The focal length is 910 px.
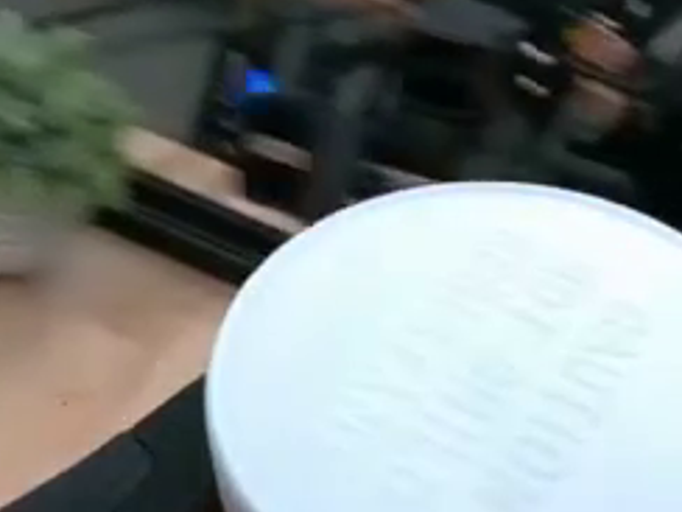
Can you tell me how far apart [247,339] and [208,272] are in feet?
1.931

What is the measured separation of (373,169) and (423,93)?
4.5 cm

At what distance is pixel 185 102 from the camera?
2987 mm

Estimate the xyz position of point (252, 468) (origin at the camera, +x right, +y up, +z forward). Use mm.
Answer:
(-6, -15, 65)

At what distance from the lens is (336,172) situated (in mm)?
423

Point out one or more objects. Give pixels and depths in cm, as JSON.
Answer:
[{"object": "white cap", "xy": [510, 423], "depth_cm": 6.6}]

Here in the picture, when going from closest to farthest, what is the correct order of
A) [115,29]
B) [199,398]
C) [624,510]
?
[624,510] < [199,398] < [115,29]

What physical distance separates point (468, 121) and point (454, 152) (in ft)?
0.053

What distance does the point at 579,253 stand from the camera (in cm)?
7.7

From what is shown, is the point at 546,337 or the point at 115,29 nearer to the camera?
the point at 546,337

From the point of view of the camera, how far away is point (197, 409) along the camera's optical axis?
82 millimetres

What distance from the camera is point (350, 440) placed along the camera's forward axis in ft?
0.217

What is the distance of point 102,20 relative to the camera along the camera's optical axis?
341.2 cm

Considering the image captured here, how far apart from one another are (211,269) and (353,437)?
1.955ft

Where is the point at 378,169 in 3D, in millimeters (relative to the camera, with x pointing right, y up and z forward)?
(19, 42, 434)

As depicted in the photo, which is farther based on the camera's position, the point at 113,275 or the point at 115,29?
the point at 115,29

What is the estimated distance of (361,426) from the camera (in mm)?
67

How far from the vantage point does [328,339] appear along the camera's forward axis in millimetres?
72
